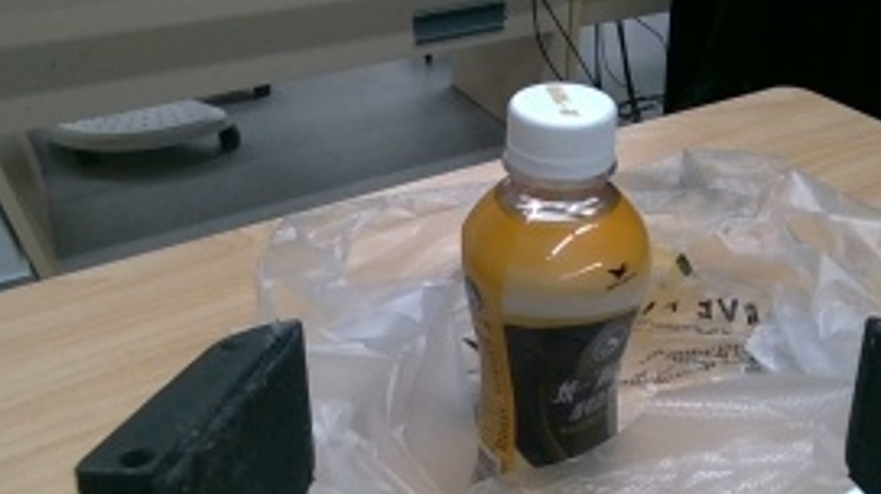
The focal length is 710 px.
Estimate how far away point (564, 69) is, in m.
1.686
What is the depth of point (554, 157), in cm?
18.5
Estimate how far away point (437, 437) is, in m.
0.237
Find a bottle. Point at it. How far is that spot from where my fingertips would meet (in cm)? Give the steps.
Where the fingertips would meet: at (568, 365), depth ≈ 11.4 cm
Bottle: at (557, 274), depth ≈ 19.6 cm
Forward = object depth - fingertip depth = 19.6 - 11.4 = 8.2 cm
Right of the fingertips ≈ 0.4 cm
Down from the fingertips ≈ -2.0 cm
Distance = √(forward² + right² + down²) = √(8.2² + 0.4² + (-2.0)²) = 8.4 cm
